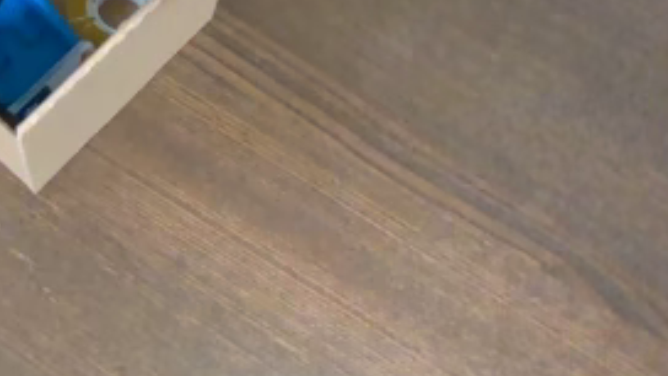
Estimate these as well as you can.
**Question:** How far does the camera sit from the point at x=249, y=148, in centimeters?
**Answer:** ~41.3 cm

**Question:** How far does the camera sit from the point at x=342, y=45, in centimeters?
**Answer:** ~44.1 cm

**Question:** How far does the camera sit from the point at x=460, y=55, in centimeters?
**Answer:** ~46.0 cm

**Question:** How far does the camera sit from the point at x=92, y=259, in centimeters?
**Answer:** ~37.8 cm

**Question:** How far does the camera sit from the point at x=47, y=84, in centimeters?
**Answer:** ~37.0 cm

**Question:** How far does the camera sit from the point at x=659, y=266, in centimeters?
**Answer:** ~46.5 cm

